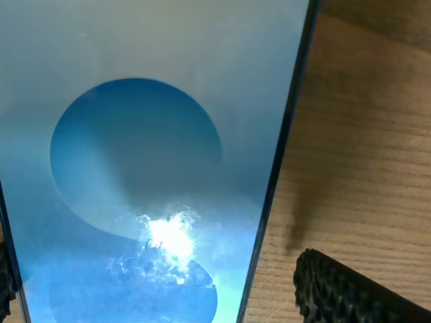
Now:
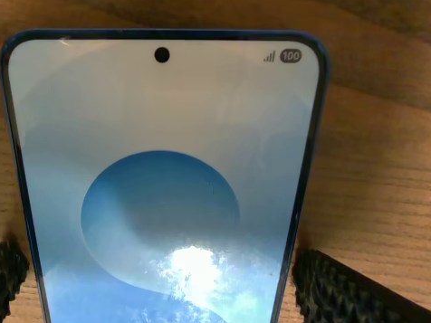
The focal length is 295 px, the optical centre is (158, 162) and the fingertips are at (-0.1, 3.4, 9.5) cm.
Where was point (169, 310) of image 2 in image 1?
[146, 259]
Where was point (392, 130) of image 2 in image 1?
[379, 68]
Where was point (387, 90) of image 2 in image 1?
[377, 23]
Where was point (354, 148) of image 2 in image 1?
[340, 87]
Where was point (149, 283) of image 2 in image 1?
[124, 229]
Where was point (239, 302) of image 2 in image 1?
[218, 248]
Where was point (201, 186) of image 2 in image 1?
[183, 122]
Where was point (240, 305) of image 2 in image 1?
[219, 251]
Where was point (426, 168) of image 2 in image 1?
[410, 111]
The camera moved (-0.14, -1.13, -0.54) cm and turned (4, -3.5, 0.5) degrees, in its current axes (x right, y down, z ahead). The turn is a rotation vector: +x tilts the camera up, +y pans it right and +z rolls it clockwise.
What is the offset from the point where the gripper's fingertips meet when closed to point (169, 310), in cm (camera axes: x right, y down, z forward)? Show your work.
Same point in image 1: (146, 259)
Lens distortion: small
Corrected for the turn = (146, 259) rotated by (-4, 3.5, -0.5) degrees = (165, 282)
Parallax in y = 282 − 310 = -28 px
Pixels from centre = 282 − 162 = 120 px
Depth = (focal length × move down − pixels from centre × move ahead) ÷ parallax = (295 × (-1.13) − 120 × (-0.54)) ÷ (-28) = (-333.35 − (-64.8)) ÷ (-28) = -268.55 ÷ (-28) = 9.6 cm
Right of the camera = (x − centre x) × depth ÷ focal length = (169 − 158) × 9.6 ÷ 295 = 0.4 cm
Down from the camera = (y − centre y) × depth ÷ focal length = (310 − 162) × 9.6 ÷ 295 = 4.8 cm
From the fingertips = (right, down, depth) − fingertips = (0.4, 4.8, 9.6) − (-0.1, 3.4, 9.5) = (0.5, 1.4, 0.1) cm
Between the fingers? maybe
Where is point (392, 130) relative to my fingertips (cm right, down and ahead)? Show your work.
Same point in image 1: (379, 68)
Lens distortion: small
Corrected for the turn = (379, 68) rotated by (-4, 3.5, -0.5) degrees = (403, 84)
Parallax in y = 84 − 130 = -46 px
Pixels from centre = 84 − 162 = -78 px
Depth = (focal length × move down − pixels from centre × move ahead) ÷ parallax = (295 × (-1.13) − (-78) × (-0.54)) ÷ (-46) = (-333.35 − 42.12) ÷ (-46) = -375.47 ÷ (-46) = 8.2 cm
Right of the camera = (x − centre x) × depth ÷ focal length = (392 − 158) × 8.2 ÷ 295 = 6.5 cm
Down from the camera = (y − centre y) × depth ÷ focal length = (130 − 162) × 8.2 ÷ 295 = -0.9 cm
From the fingertips = (right, down, depth) − fingertips = (6.5, -0.9, 8.2) − (-0.1, 3.4, 9.5) = (6.6, -4.3, -1.3) cm
Between the fingers? no
